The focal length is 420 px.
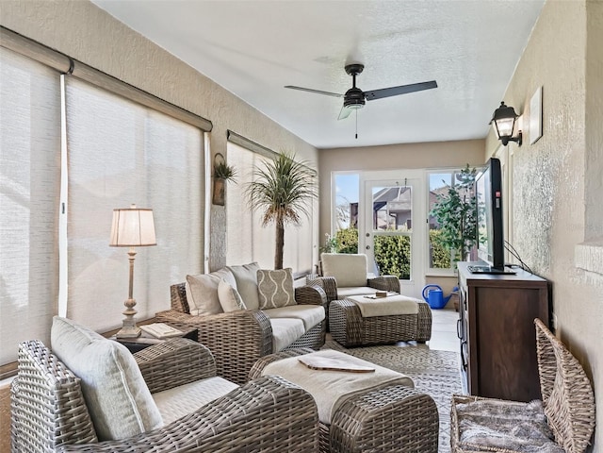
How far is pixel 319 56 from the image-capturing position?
10.7 ft

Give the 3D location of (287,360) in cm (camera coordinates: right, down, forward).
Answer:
(-8, 74, 234)

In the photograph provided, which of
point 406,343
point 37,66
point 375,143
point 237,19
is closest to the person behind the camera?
point 37,66

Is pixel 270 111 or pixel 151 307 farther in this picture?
pixel 270 111

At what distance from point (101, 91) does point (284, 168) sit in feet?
6.91

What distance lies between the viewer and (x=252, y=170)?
4.81 metres

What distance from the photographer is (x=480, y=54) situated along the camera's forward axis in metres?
3.23

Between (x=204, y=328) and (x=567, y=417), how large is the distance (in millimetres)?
2160

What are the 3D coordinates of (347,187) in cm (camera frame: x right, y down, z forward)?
(78, -66, 713)

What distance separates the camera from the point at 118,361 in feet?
3.96

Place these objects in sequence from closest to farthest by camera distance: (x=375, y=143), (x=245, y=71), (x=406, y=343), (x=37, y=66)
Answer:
(x=37, y=66) → (x=245, y=71) → (x=406, y=343) → (x=375, y=143)

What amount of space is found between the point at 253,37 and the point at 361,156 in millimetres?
4251

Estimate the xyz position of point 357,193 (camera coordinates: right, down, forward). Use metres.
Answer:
(0.94, -0.55, 7.05)

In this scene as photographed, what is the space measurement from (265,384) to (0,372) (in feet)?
4.57

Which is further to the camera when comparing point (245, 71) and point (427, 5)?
point (245, 71)

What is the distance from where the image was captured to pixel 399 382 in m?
2.10

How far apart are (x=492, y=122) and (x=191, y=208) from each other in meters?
2.55

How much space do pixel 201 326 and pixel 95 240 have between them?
90 centimetres

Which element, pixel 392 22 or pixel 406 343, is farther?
pixel 406 343

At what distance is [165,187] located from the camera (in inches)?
128

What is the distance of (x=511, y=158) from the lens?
12.5 ft

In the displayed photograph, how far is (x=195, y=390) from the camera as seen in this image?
6.20 feet

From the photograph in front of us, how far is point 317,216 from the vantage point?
7133 mm
